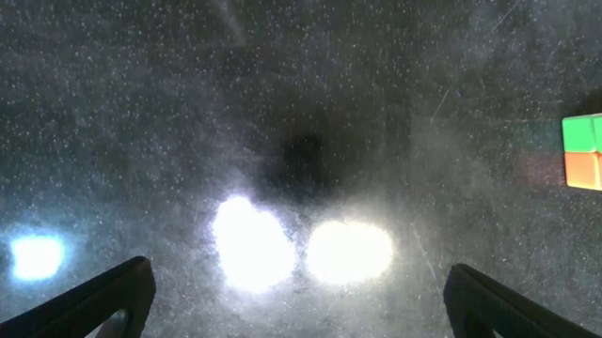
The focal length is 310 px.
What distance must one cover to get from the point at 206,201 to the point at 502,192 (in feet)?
0.718

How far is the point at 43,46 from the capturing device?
0.222 meters

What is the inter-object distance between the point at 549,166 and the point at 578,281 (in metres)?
0.089

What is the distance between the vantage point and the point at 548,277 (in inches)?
9.01

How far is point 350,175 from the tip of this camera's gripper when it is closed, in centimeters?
13.5

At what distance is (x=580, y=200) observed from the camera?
0.226 meters

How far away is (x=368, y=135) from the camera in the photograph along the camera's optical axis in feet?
0.736

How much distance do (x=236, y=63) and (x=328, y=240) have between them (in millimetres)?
146

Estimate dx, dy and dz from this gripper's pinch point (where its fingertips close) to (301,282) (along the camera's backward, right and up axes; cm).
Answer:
(-13.0, 0.1, -5.2)

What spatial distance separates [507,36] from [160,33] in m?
0.251

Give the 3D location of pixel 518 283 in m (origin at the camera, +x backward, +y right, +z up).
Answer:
(-0.229, 0.164, -0.083)

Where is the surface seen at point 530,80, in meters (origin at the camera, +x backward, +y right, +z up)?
(-0.223, 0.168, 0.067)

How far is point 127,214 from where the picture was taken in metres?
0.227

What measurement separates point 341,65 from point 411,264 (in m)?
0.155

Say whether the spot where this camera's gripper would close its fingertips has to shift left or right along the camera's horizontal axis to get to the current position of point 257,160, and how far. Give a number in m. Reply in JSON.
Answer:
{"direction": "left", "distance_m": 0.031}

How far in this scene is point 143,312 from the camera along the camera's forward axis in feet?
0.300

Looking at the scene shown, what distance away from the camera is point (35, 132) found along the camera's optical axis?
22.4cm

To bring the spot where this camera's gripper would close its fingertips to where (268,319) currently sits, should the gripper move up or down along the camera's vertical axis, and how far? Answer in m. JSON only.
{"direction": "down", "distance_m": 0.081}

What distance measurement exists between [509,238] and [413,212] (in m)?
0.075

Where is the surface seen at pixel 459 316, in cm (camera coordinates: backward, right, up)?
(-8.9, 4.6, -4.2)

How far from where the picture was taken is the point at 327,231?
227 mm

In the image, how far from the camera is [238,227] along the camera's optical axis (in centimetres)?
22.7
